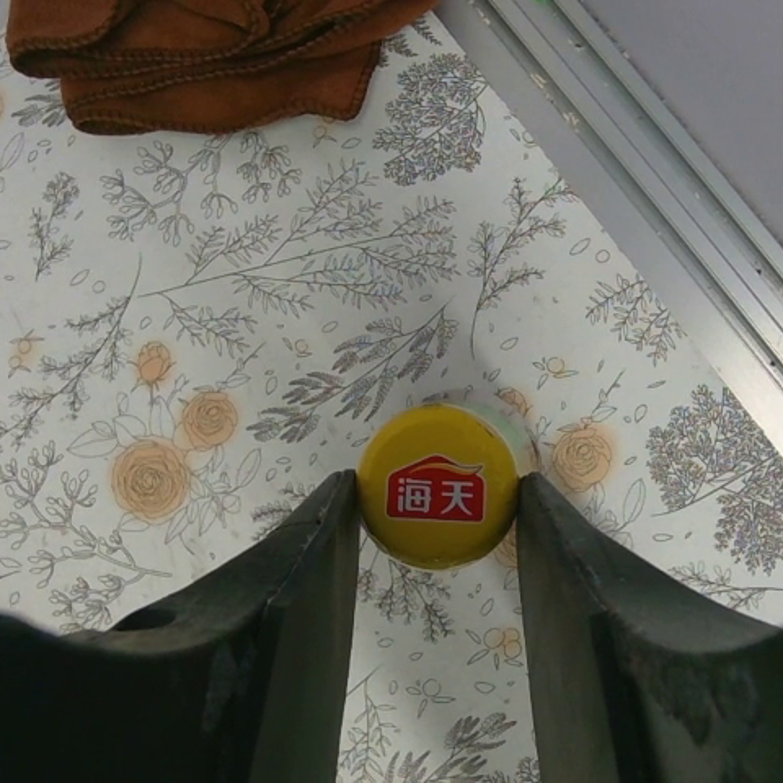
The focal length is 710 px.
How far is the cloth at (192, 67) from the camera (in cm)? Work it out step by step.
Actual size ≈ 15.9 cm
Edge pixels: (15, 67), (374, 67)
Size in pixels = 374 − 15 = 359 px
Depth = focal length × actual size ÷ size in pixels = 710 × 15.9 ÷ 359 = 31.4 cm
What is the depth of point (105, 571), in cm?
33.7
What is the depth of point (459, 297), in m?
0.332
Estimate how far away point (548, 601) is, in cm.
10.0
